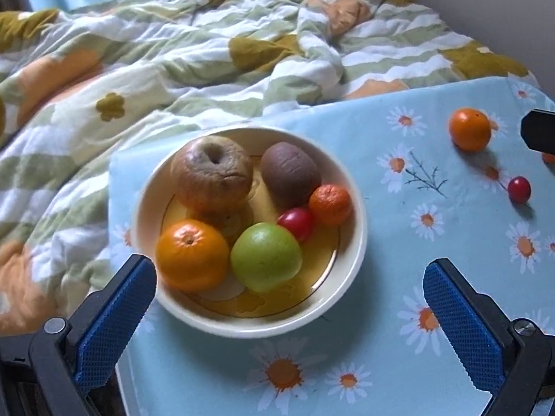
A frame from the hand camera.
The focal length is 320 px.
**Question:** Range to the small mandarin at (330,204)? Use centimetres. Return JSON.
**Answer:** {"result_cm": 25.5}

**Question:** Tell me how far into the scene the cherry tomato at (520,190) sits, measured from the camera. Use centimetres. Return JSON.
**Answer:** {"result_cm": 30.0}

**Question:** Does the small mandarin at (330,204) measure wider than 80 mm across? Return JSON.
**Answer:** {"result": false}

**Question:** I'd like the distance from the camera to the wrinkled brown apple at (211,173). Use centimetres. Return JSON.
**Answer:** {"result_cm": 24.0}

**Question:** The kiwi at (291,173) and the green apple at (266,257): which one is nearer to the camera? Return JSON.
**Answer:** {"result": "green apple"}

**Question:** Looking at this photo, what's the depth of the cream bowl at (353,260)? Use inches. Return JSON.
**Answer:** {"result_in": 9.4}

